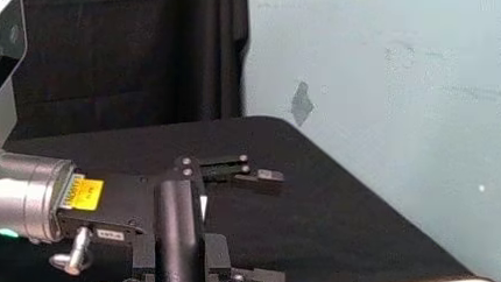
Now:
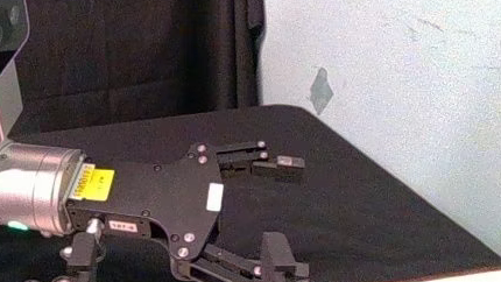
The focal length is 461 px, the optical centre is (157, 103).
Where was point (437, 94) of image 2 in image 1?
[410, 112]
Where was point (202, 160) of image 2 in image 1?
[186, 172]
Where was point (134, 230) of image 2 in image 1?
[121, 238]
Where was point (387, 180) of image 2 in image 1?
[362, 192]
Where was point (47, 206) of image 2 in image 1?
[38, 215]
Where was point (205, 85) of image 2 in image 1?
[190, 95]
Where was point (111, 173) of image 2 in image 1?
[100, 183]
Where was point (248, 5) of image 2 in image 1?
[233, 18]
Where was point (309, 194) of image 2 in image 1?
[288, 204]
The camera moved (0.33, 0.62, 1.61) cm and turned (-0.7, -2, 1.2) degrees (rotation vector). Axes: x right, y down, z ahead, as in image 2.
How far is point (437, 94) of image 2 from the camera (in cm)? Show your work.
Same point in image 1: (410, 112)
Lens distortion: small
With the camera's turn undone = (410, 112) rotated by (0.7, 2, -1.2) degrees = (431, 101)
Parallax in y = 101 - 94 = 7 px, too small to triangulate
Estimated depth ≈ 47.6 cm
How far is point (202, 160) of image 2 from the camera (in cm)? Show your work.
Same point in image 1: (186, 172)
Lens distortion: small
With the camera's turn undone = (186, 172) rotated by (0.7, 2, -1.2) degrees = (204, 166)
Parallax in y = 166 - 160 = 6 px, too small to triangulate
Estimated depth ≈ 31.0 cm
